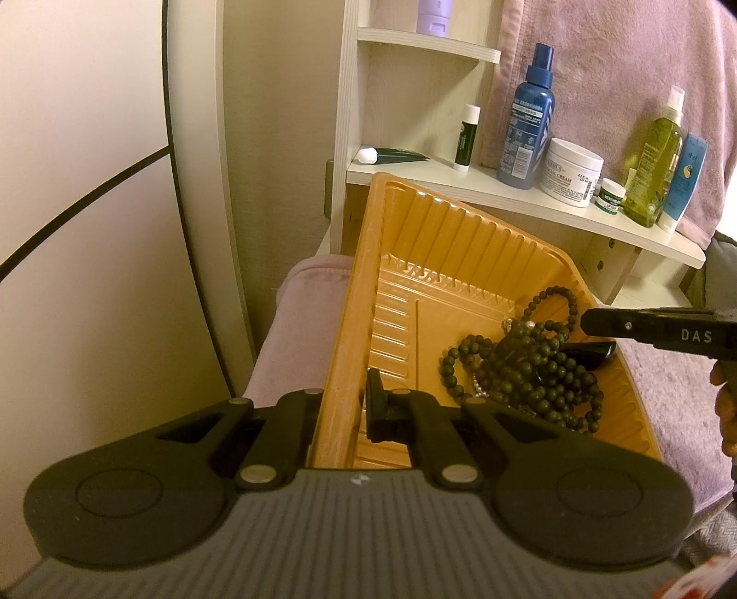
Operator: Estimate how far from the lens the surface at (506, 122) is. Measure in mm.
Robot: around 268 millimeters
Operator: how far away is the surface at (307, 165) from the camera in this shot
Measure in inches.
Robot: around 13.0 inches
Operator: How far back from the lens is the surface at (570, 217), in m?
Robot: around 0.256 meters
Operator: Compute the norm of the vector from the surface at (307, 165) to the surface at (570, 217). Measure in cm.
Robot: around 29.2 centimeters
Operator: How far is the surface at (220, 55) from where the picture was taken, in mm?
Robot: around 212 millimeters
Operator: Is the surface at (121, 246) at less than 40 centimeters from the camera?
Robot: yep
